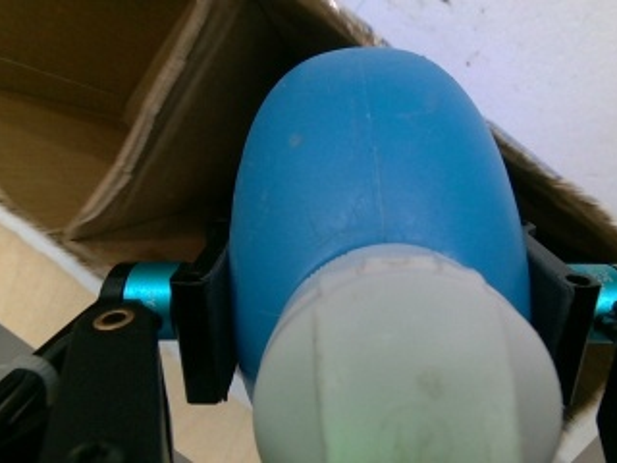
(1) What's the z-distance of the blue bottle at (373, 182) from the camera, in centimetres?
Solution: 8.1 cm
(2) What's the z-distance of the spot at pixel (403, 226) from the camera, in centimetres?
Solution: 7.8 cm
(3) What's the z-distance of the spot at pixel (309, 326) from the camera, in centimetres?
Solution: 6.1 cm
